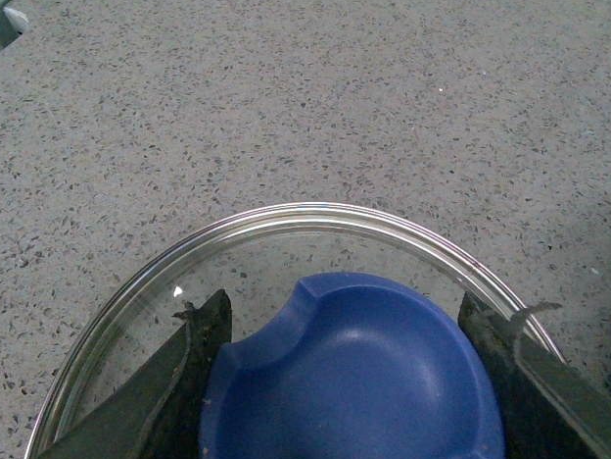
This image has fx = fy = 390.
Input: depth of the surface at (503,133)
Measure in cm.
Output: 20.0cm or so.
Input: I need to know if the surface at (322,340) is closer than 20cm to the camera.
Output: yes
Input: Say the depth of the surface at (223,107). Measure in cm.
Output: Estimated at 19.7cm.
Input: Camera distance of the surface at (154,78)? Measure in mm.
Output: The surface at (154,78) sits about 206mm away.
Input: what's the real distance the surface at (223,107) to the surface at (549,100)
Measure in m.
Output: Just about 0.178m.
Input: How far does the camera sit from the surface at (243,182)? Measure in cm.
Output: Close to 17.2cm.
